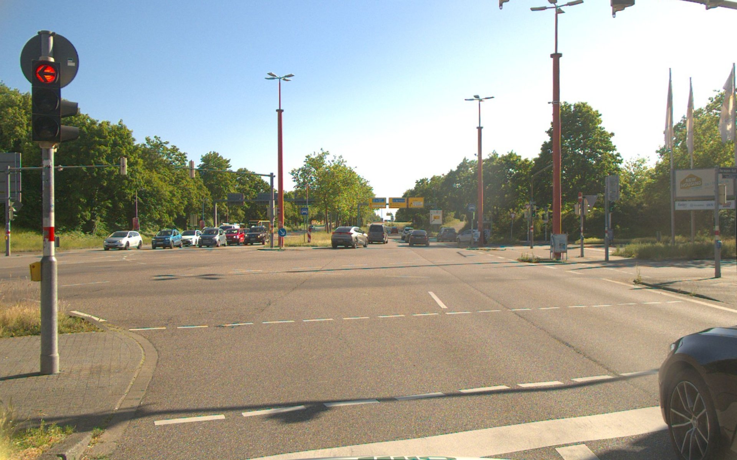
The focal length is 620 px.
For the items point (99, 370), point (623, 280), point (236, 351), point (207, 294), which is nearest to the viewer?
point (99, 370)

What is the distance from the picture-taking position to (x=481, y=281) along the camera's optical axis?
1843cm

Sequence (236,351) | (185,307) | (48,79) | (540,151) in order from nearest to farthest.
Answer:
(48,79) < (236,351) < (185,307) < (540,151)

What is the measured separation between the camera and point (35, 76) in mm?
6715

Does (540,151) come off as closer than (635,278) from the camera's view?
No

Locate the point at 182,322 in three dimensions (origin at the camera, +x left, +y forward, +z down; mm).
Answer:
(3244, 10473, 1550)

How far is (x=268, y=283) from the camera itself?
17.4 m

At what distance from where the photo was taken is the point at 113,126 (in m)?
65.7

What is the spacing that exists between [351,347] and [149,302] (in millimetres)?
6396

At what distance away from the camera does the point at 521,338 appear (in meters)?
9.01

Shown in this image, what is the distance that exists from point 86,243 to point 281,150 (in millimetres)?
24099

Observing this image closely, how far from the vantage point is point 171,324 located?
10136 millimetres

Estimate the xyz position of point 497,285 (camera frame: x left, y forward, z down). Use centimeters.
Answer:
(-341, 1720, 155)

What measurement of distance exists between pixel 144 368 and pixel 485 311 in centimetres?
682

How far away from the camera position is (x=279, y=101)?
157ft

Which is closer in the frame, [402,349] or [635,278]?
[402,349]

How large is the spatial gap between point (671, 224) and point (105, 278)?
63504 mm

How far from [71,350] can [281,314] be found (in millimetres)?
3962

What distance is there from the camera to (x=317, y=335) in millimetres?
9147

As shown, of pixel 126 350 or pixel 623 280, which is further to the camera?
pixel 623 280

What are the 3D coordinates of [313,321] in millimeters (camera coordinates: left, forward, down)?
(1061, 10664, 1555)

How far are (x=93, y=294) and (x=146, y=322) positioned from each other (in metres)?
4.91

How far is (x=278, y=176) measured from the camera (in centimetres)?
4789
